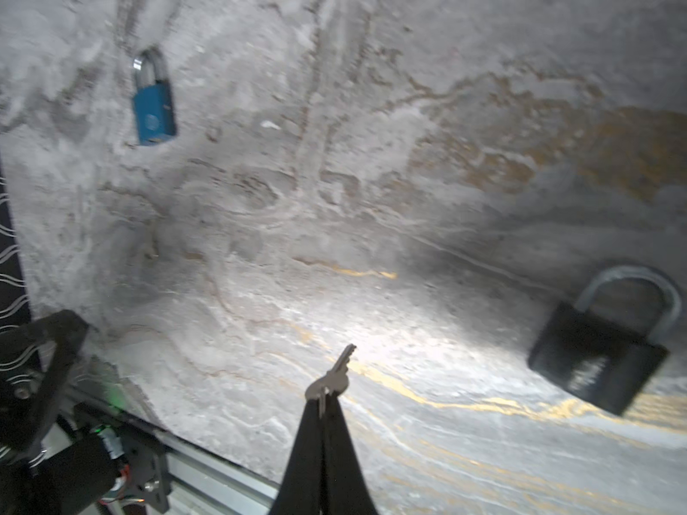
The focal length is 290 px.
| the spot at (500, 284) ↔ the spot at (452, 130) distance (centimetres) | 6.8 |
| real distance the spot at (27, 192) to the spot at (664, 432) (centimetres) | 61.9 |
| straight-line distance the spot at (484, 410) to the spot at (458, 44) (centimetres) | 15.7 |
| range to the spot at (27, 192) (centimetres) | 36.0 |
